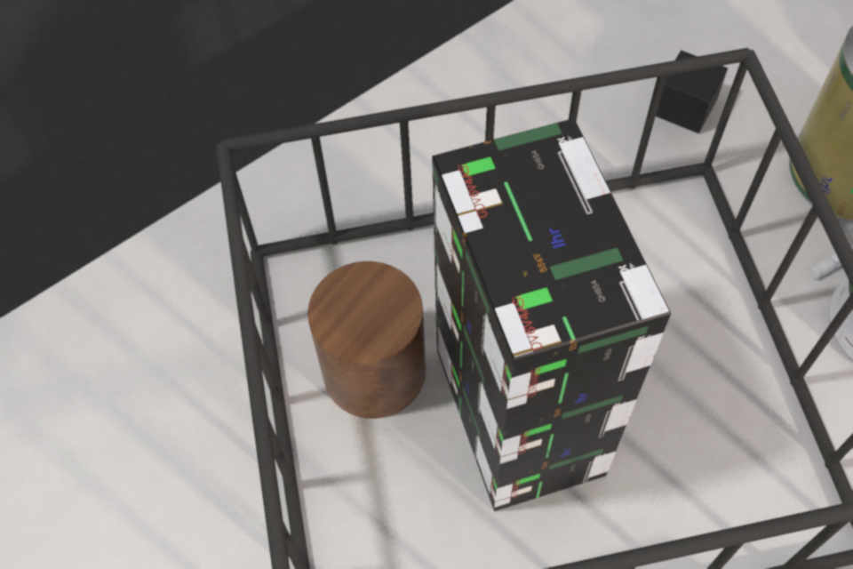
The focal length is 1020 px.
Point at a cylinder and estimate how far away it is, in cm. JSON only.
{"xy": [369, 338], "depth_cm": 50.2}
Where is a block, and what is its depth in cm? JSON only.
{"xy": [690, 95], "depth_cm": 62.6}
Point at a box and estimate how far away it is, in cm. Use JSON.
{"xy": [539, 309], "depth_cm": 38.1}
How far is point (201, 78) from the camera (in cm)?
79.0
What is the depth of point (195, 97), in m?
0.801
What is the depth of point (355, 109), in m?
0.665
